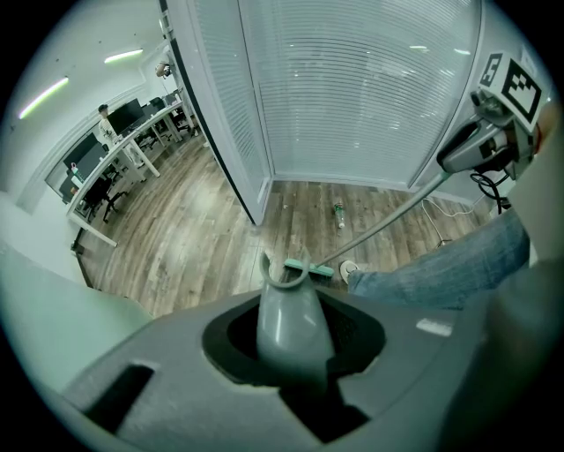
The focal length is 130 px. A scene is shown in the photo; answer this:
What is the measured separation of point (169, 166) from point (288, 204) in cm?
216.0

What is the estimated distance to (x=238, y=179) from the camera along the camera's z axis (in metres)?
0.563

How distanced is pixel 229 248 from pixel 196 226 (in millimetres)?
388

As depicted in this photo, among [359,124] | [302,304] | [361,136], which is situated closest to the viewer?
[302,304]

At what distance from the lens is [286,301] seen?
0.076 m

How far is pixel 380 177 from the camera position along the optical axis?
0.944 metres

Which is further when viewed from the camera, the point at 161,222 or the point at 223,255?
the point at 161,222

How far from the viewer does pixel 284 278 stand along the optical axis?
0.706m

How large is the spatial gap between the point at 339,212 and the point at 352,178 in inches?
15.53

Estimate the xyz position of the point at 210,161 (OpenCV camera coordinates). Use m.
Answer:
(-0.939, -0.788, 1.465)

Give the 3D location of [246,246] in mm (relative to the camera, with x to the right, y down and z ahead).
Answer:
(-246, 142, 829)

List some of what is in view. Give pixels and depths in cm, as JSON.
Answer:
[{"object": "grey dustpan handle", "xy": [288, 322], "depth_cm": 6.8}]

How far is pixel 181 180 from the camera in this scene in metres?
1.351

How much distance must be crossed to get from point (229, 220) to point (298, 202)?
528 mm

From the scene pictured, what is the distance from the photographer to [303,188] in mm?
1046

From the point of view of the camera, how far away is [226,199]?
3.497ft

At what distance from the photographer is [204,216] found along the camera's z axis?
3.284 ft

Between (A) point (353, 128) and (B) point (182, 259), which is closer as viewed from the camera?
(A) point (353, 128)
